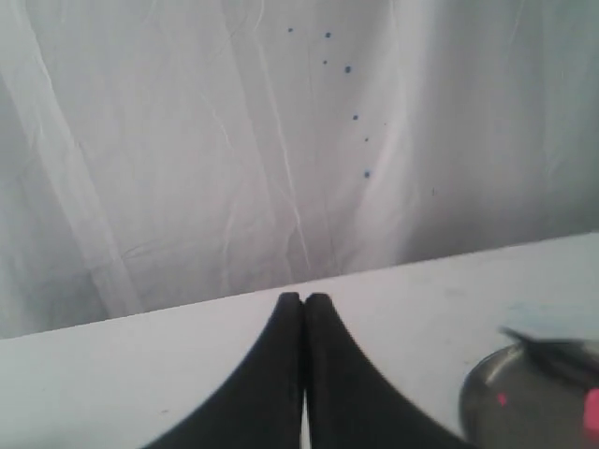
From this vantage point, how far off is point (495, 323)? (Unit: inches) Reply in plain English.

Looks like 23.9 inches.

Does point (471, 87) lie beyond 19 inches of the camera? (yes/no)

Yes.

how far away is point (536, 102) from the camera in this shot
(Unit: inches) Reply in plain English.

Roughly 29.2 inches from the viewpoint.

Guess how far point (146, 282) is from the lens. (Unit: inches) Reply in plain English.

Somewhere near 31.5 inches.

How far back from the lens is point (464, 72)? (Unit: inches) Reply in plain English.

I'd say 28.0 inches.

